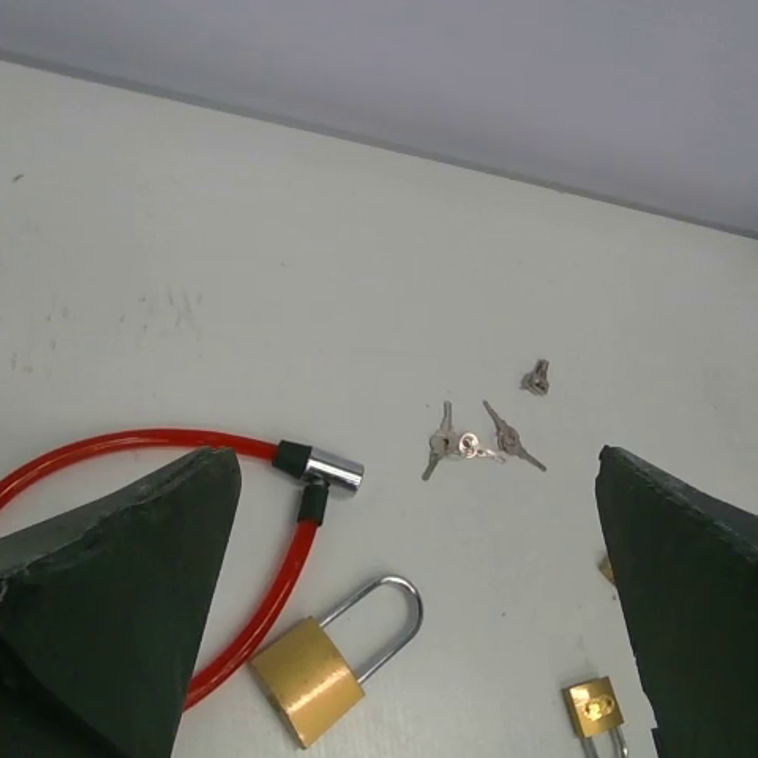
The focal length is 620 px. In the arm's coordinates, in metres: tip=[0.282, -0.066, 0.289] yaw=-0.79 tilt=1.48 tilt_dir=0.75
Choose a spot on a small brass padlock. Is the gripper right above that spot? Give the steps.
Small brass padlock: at (305, 675)
Spot straight below the gripper: (230, 652)
Error right in the picture ≈ 0.043 m
Error up in the picture ≈ -0.009 m
Picture right, in the arm's axes = (cos(yaw), sin(yaw)) = (cos(-0.79), sin(-0.79)) = (0.704, -0.710)
Picture up, in the arm's axes = (-sin(yaw), cos(yaw)) = (0.710, 0.704)
Move = error right × picture right + error up × picture up = 0.043 × (0.704, -0.710) + (-0.009) × (0.710, 0.704) = (0.024, -0.037) m
Target = tip + move = (0.282, -0.066) + (0.024, -0.037) = (0.306, -0.103) m
Distance to move = √(0.024² + (-0.037)²) = 0.044 m
Lined up (within 0.02 m)? 0.044 ≥ 0.02, so no
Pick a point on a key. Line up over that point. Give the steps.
Key: at (509, 441)
Spot straight below the gripper: (230, 652)
Error right in the picture ≈ 0.198 m
Error up in the picture ≈ 0.185 m
Picture right, in the arm's axes = (cos(yaw), sin(yaw)) = (cos(-0.79), sin(-0.79)) = (0.704, -0.710)
Picture up, in the arm's axes = (-sin(yaw), cos(yaw)) = (0.710, 0.704)
Move = error right × picture right + error up × picture up = 0.198 × (0.704, -0.710) + 0.185 × (0.710, 0.704) = (0.271, -0.010) m
Target = tip + move = (0.282, -0.066) + (0.271, -0.010) = (0.553, -0.076) m
Distance to move = √(0.271² + (-0.010)²) = 0.271 m
Lined up before the move (within 0.02 m)? 0.271 ≥ 0.02, so no
